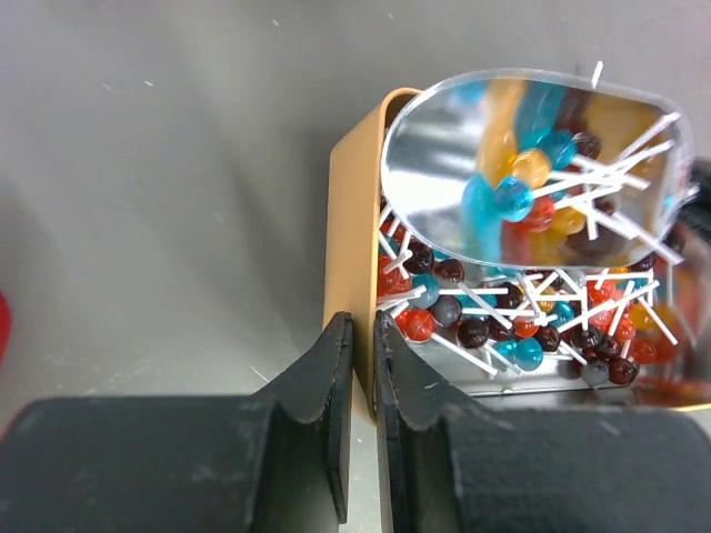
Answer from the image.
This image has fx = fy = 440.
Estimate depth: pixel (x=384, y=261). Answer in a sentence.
The distance between the lens and pixel (x=384, y=261) is 6.8 inches.
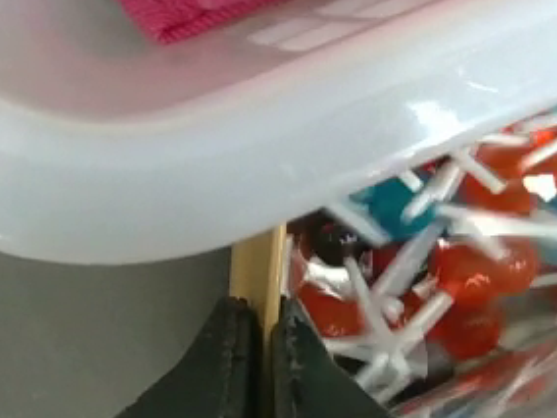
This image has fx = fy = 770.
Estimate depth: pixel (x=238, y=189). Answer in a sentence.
The distance between the lens and pixel (x=238, y=189) is 3.0 inches.
